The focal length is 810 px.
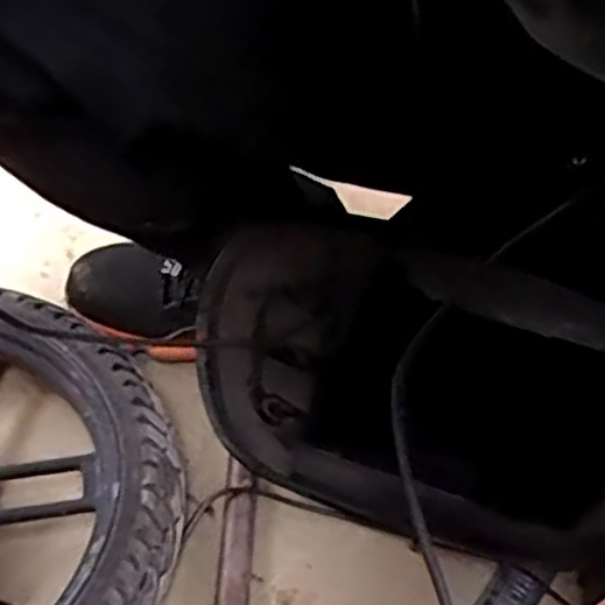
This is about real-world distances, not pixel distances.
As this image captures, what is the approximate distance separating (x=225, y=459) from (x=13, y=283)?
0.26 meters

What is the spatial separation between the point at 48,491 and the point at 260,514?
0.519 feet

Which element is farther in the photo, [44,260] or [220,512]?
[44,260]

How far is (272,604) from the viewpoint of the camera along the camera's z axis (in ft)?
1.79

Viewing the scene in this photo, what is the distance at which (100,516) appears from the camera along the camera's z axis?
1.751ft

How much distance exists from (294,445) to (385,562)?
0.11 m

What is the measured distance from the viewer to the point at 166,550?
522 millimetres

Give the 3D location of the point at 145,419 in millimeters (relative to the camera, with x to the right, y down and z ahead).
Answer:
(-111, 82, 563)

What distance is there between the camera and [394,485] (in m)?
0.56

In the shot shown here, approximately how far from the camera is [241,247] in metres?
0.47

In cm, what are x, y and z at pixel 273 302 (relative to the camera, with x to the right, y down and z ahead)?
(-1.8, 0.1, 48.9)

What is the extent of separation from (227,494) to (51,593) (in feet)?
0.45

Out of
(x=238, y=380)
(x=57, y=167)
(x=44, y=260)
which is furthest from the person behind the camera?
(x=44, y=260)

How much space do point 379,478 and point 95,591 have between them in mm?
207

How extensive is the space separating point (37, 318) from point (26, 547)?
17.3 cm

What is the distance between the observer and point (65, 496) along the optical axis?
0.59m

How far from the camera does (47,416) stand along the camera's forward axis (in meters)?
0.64

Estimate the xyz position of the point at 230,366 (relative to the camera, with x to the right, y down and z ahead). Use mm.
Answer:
(-48, 43, 534)

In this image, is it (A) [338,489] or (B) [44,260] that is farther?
(B) [44,260]

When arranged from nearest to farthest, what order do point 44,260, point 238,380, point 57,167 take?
point 57,167, point 238,380, point 44,260

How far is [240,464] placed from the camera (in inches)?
23.46

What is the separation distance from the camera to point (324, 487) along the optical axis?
588 millimetres
